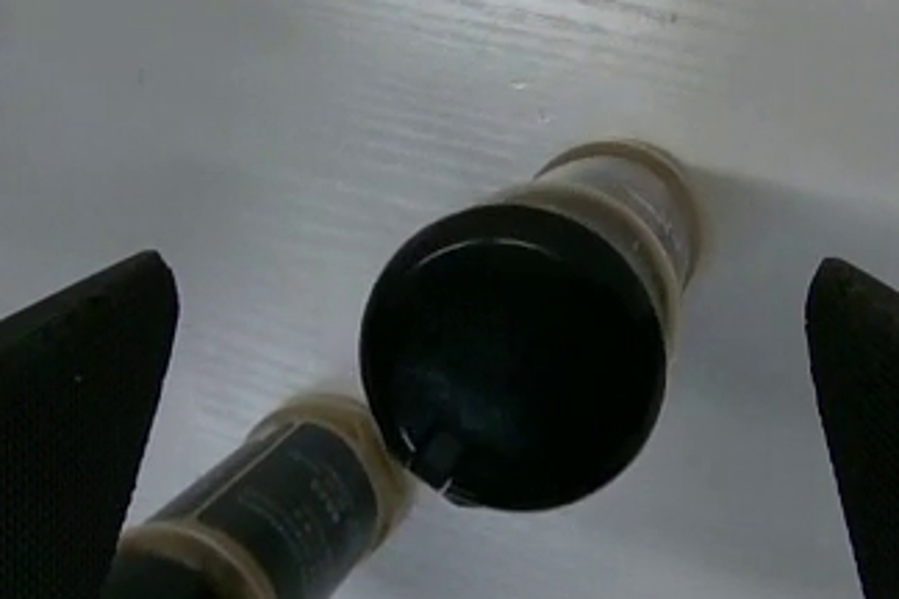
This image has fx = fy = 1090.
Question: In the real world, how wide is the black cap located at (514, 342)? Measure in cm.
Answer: 3.9 cm.

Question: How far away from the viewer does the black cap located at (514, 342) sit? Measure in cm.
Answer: 13.7 cm.

